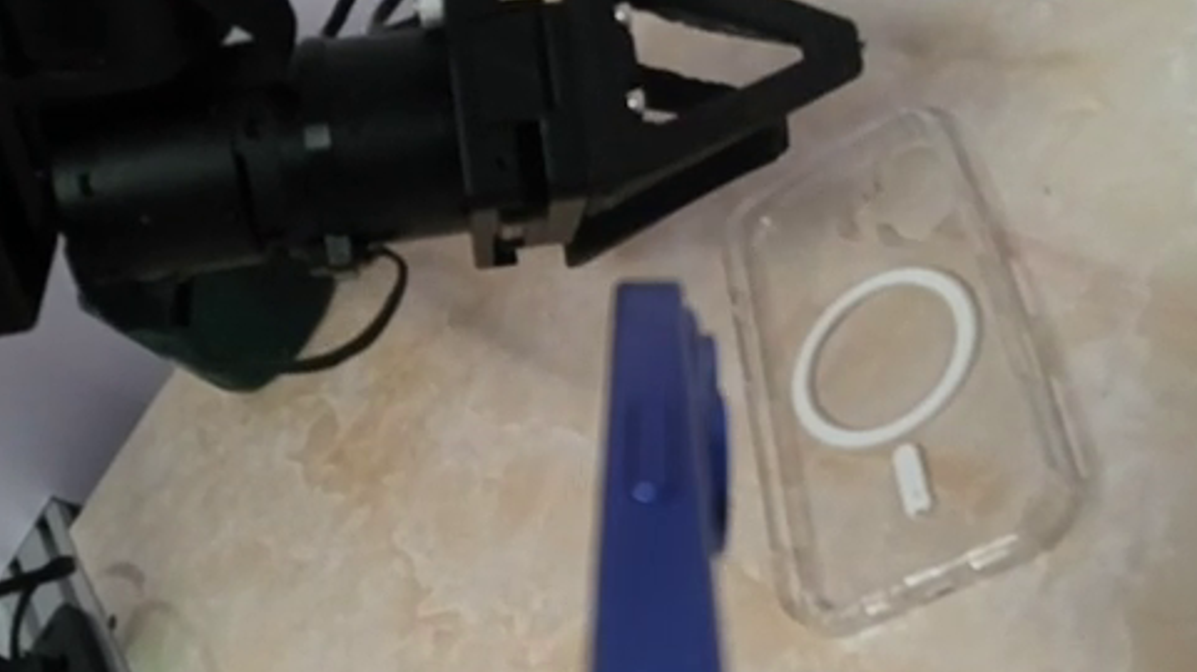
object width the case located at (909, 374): 8.4 cm
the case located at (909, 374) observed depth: 32.6 cm
